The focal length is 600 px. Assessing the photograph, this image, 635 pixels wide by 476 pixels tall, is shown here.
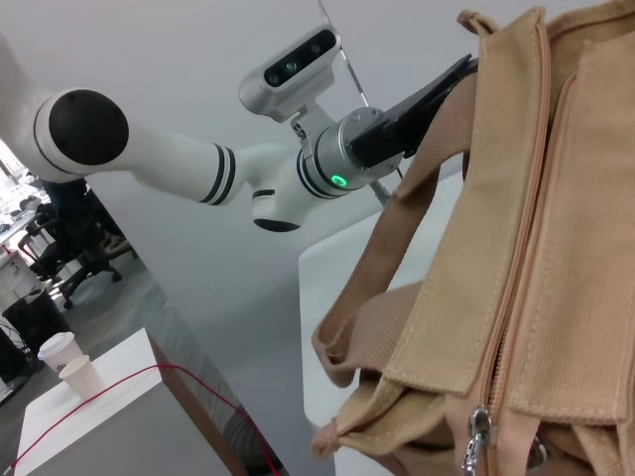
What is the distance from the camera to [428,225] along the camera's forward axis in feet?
2.58

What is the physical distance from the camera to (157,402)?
126.2 centimetres

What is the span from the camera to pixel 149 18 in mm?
781

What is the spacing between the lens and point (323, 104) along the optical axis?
0.85m

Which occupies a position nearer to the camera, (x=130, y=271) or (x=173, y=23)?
(x=173, y=23)

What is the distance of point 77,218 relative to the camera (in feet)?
14.44

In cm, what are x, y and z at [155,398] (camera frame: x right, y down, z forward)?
(-35.2, 33.1, 125.9)

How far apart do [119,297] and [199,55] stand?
11.088ft

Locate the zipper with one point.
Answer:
[522,245]

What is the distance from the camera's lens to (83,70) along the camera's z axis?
0.80 meters

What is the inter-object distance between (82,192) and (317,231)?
12.835 feet

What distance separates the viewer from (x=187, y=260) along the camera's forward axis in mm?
903

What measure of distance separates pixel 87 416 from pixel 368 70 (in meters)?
0.94

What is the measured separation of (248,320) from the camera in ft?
3.12

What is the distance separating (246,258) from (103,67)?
32.8cm

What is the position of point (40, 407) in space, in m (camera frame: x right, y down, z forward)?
(-0.676, 0.400, 1.444)

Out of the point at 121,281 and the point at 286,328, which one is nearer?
the point at 286,328
